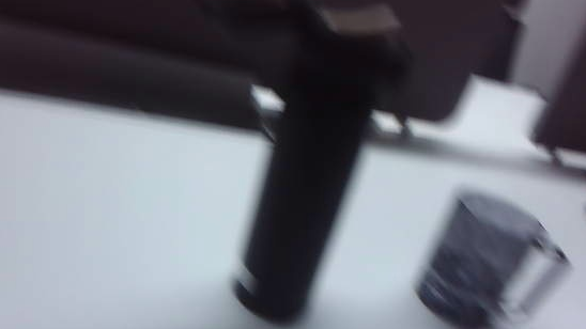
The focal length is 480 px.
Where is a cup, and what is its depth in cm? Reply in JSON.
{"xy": [477, 260], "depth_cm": 39.9}
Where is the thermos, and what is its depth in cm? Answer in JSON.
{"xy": [306, 186], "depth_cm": 31.5}
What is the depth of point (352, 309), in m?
0.407
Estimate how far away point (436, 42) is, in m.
0.808
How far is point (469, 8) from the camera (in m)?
0.791
